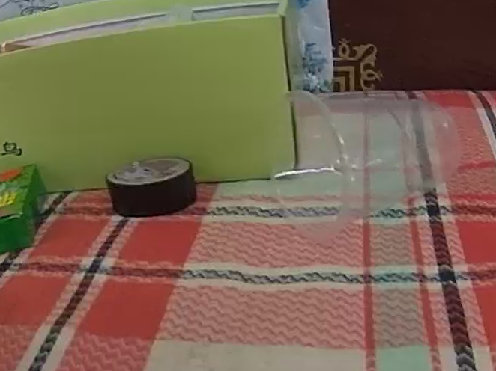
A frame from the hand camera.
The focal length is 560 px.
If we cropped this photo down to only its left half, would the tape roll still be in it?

yes

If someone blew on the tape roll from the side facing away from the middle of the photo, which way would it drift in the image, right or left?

right

